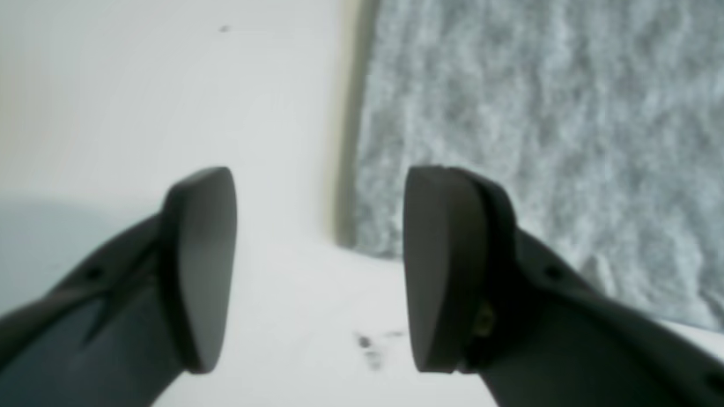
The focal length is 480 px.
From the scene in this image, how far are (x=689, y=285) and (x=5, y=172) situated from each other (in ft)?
0.84

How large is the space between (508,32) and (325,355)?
145 mm

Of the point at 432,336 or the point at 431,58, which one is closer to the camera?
the point at 432,336

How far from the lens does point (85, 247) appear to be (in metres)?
0.15

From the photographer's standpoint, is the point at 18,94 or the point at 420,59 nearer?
the point at 18,94

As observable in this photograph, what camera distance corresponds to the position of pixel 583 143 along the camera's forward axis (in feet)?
0.66

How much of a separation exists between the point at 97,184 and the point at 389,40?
11.6 cm

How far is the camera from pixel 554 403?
75mm

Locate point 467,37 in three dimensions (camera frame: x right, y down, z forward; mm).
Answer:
(41, -65, 194)

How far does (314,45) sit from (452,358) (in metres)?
0.13

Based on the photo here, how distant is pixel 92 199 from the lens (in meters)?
0.15

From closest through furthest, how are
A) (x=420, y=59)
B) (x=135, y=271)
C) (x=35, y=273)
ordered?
(x=135, y=271), (x=35, y=273), (x=420, y=59)

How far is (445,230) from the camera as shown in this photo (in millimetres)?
88

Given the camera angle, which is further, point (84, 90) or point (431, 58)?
point (431, 58)

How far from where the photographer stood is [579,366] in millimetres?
71

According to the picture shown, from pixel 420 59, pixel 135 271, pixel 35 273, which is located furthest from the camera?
pixel 420 59

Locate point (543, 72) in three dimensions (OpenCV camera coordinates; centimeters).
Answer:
(7.3, -5.3, 20.1)

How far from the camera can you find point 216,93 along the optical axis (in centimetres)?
16.6

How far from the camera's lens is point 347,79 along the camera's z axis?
17.9 centimetres

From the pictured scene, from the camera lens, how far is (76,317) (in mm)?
65

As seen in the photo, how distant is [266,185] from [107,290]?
0.10 metres

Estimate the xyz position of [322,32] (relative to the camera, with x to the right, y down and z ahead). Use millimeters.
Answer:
(-15, -63, 179)

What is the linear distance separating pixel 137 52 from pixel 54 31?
0.090ft
